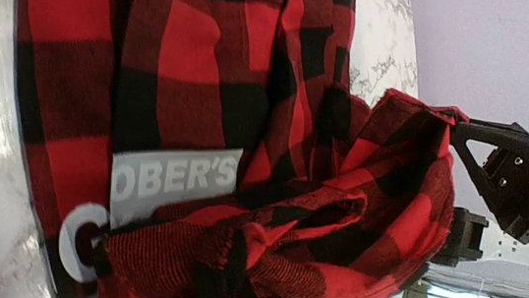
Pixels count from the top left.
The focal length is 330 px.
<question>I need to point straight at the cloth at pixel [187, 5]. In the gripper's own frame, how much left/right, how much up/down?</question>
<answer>Left: 0.6 in and up: 2.7 in.</answer>
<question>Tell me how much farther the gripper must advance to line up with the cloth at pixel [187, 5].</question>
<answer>About 3.5 in.</answer>
